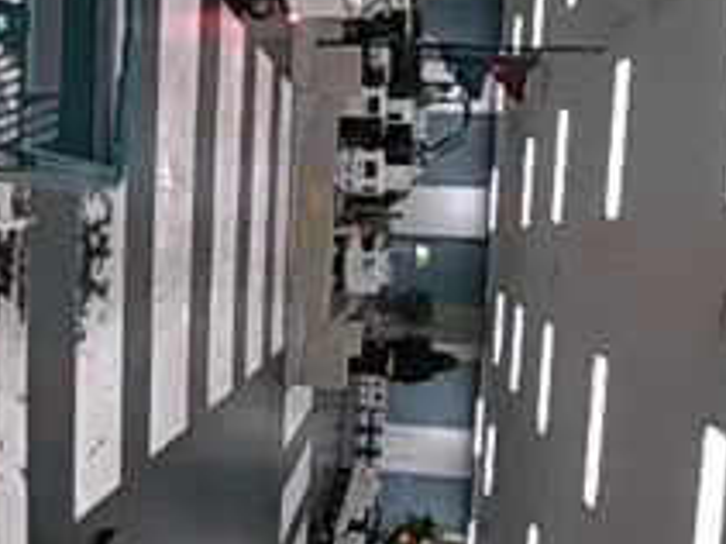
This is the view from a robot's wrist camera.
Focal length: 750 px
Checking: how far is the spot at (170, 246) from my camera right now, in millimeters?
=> 3294 mm
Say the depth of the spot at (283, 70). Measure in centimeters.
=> 597.0 cm
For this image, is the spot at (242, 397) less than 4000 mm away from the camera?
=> nope
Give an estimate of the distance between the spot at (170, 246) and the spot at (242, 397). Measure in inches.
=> 75.4 in
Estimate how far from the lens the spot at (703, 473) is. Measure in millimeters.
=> 4114 mm
